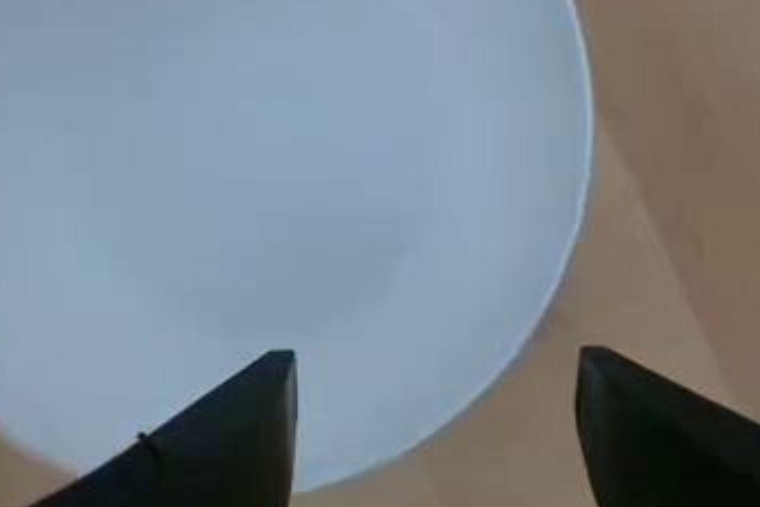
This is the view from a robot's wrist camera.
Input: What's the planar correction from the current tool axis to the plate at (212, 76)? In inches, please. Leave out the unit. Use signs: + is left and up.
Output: +2.1, +1.3
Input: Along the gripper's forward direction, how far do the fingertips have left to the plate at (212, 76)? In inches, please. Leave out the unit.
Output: 4.2
